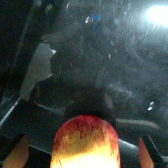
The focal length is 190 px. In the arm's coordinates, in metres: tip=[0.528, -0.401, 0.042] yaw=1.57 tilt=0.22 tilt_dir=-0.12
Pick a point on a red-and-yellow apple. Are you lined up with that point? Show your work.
Red-and-yellow apple: at (85, 154)
Going straight down, the gripper lands at: (83, 144)
Gap right in the image ≈ 0.003 m
Gap up in the image ≈ 0.000 m
Image right, in the arm's axes = (cos(yaw), sin(yaw)) = (cos(1.57), sin(1.57)) = (0.001, 1.000)
Image up, in the arm's axes = (-sin(yaw), cos(yaw)) = (-1.000, 0.001)
Move = gap right * image right + gap up * image up = 0.003 * (0.001, 1.000) + 0.000 * (-1.000, 0.001) = (0.000, 0.003) m
Target = tip + move = (0.528, -0.401) + (0.000, 0.003) = (0.528, -0.398) m
Length of the move = sqrt(0.000^2 + 0.003^2) = 0.003 m
Lined up (within 0.02 m)? 0.003 < 0.02, so yes
